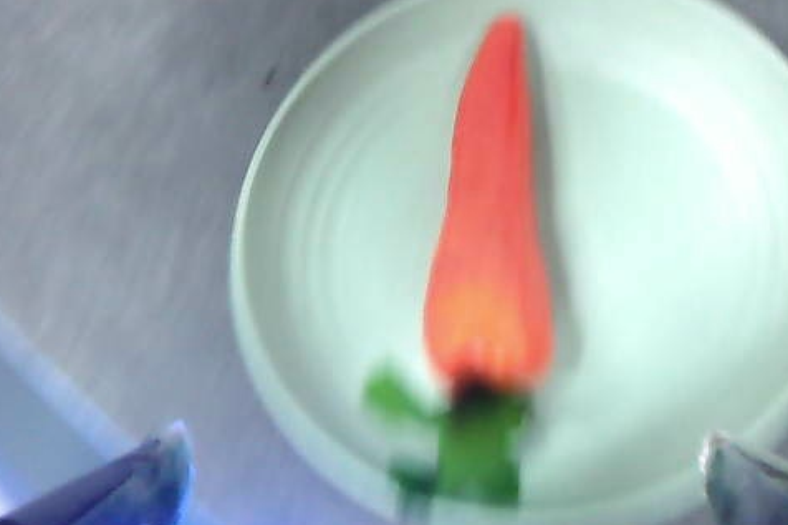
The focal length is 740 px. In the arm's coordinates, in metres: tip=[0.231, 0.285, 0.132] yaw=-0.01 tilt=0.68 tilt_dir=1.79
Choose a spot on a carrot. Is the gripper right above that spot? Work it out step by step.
Carrot: pixel (489, 317)
Going straight down, the gripper lands at: (515, 487)
Error right in the image: about -0.002 m
Error up in the image: about 0.047 m
Image right, in the arm's axes = (cos(yaw), sin(yaw)) = (cos(-0.01), sin(-0.01)) = (1.000, -0.010)
Image up, in the arm's axes = (-sin(yaw), cos(yaw)) = (0.010, 1.000)
Move = error right * image right + error up * image up = -0.002 * (1.000, -0.010) + 0.047 * (0.010, 1.000) = (-0.002, 0.047) m
Target = tip + move = (0.231, 0.285) + (-0.002, 0.047) = (0.229, 0.332) m
Length of the move = sqrt((-0.002)^2 + 0.047^2) = 0.047 m
Lined up (within 0.02 m)? 0.047 >= 0.02, so no
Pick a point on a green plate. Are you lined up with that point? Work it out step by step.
Green plate: pixel (697, 211)
Going straight down, the gripper lands at: (515, 487)
Error right in the image: about 0.065 m
Error up in the image: about 0.092 m
Image right, in the arm's axes = (cos(yaw), sin(yaw)) = (cos(-0.01), sin(-0.01)) = (1.000, -0.010)
Image up, in the arm's axes = (-sin(yaw), cos(yaw)) = (0.010, 1.000)
Move = error right * image right + error up * image up = 0.065 * (1.000, -0.010) + 0.092 * (0.010, 1.000) = (0.066, 0.091) m
Target = tip + move = (0.231, 0.285) + (0.066, 0.091) = (0.297, 0.376) m
Length of the move = sqrt(0.066^2 + 0.091^2) = 0.112 m
Lined up (within 0.02 m)? 0.112 >= 0.02, so no
